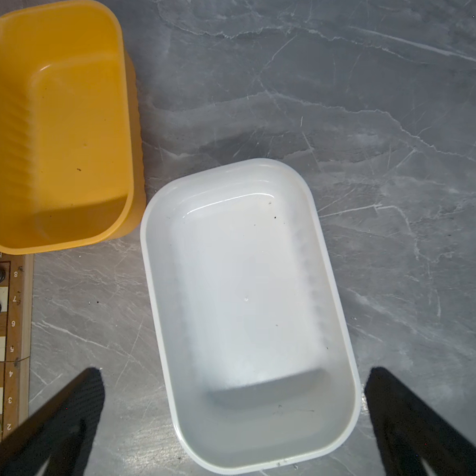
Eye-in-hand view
Which direction, left or right, aligns the end effector with the white tub at 248,286? Reply in plain English.
=> From what I can see, right.
Along the approach direction, how far must the gripper still advance to reach the white tub at 248,286? Reply in plain English.
=> Approximately 181 mm.
